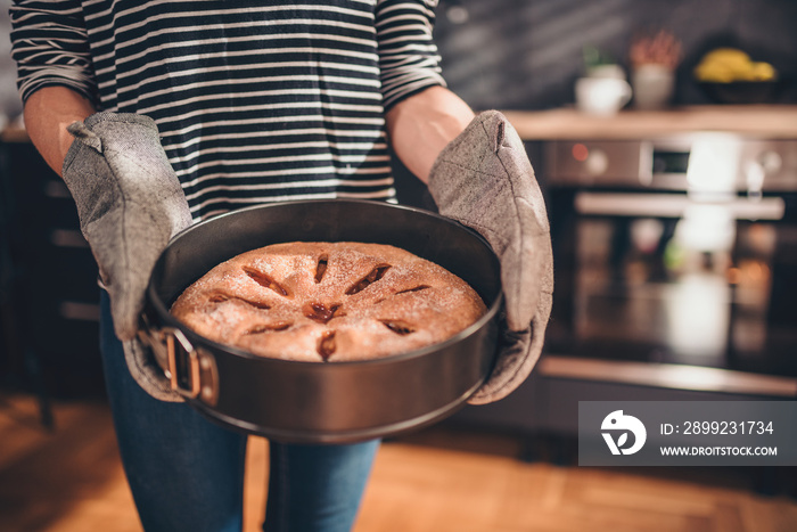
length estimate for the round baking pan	25.8 cm
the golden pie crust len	25.9 cm
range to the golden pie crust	71.2 cm
